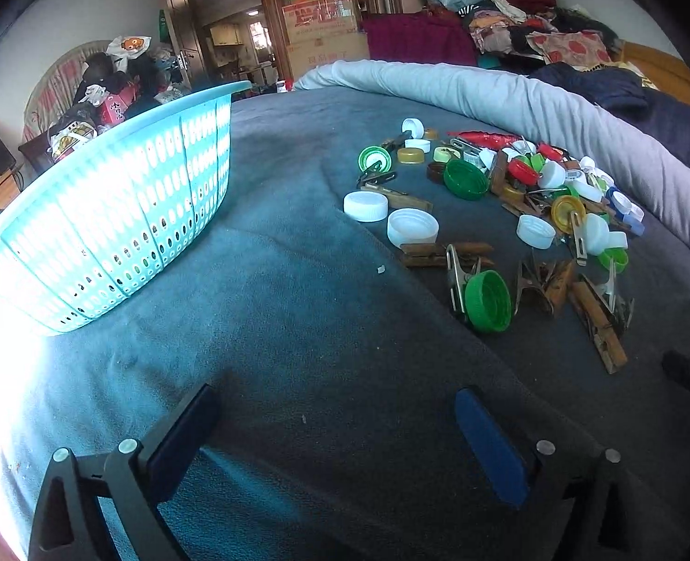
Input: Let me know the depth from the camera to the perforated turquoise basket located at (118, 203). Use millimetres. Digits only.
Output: 111
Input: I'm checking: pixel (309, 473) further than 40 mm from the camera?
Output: Yes
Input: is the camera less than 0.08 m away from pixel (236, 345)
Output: No
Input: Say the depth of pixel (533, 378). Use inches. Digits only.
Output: 4.0
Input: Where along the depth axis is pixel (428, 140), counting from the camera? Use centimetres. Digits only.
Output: 33.6
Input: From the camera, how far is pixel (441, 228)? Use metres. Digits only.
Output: 0.187
